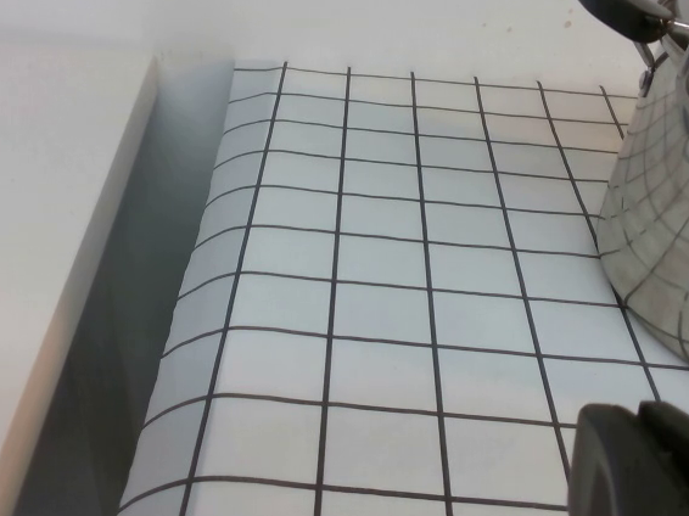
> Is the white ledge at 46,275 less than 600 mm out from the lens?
yes
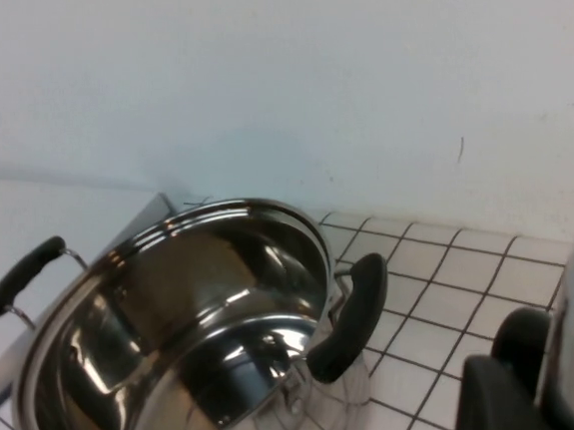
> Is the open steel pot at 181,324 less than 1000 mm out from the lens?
yes
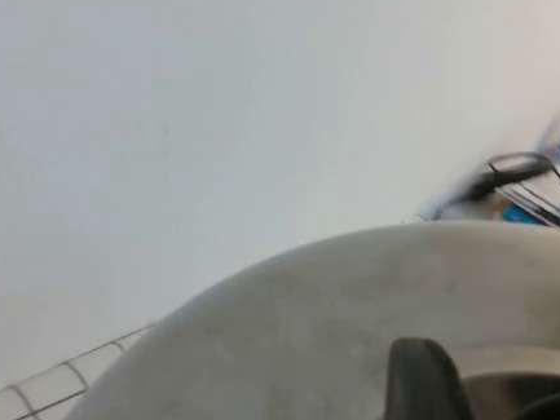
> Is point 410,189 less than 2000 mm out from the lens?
yes
